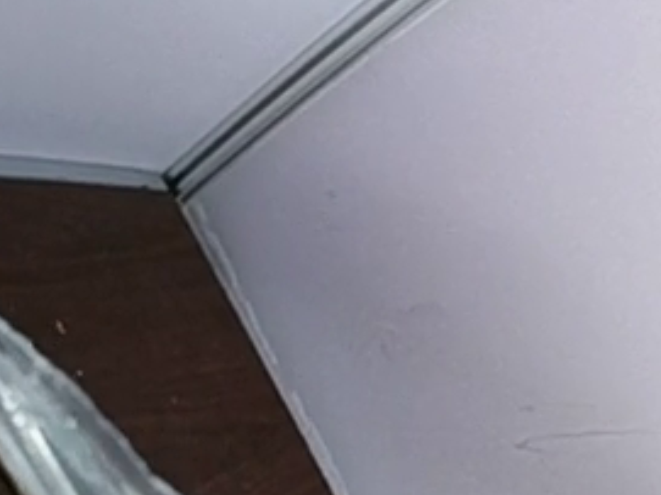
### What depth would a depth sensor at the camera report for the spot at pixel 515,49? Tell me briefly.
The camera is 0.698 m from the spot at pixel 515,49.

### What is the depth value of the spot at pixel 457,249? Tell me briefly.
Roughly 0.713 m.

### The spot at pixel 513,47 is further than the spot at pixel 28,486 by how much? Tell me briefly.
0.617 m, approximately.

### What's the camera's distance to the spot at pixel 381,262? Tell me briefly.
I'd say 0.742 m.

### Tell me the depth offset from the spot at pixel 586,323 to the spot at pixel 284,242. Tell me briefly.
It's 0.123 m deeper.

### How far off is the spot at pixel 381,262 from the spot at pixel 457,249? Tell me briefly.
They're about 0.071 m apart.

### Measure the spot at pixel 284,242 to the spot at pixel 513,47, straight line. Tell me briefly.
About 0.280 m apart.

